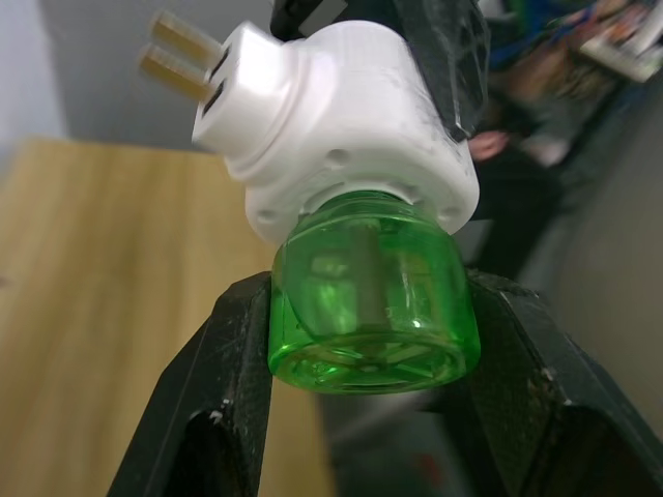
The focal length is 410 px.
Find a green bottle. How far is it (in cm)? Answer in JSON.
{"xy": [374, 316], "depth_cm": 6.8}
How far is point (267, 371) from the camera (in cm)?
7.8
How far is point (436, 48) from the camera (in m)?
0.09
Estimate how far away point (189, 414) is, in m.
0.06
